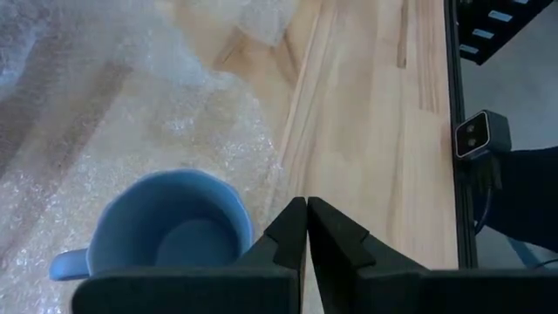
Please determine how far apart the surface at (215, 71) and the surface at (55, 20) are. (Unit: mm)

196 mm

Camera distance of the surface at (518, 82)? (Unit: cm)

139.4 cm

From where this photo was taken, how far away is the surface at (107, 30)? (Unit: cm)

33.7 cm

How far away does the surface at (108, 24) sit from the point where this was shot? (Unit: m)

0.340 m

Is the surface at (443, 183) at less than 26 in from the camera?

yep

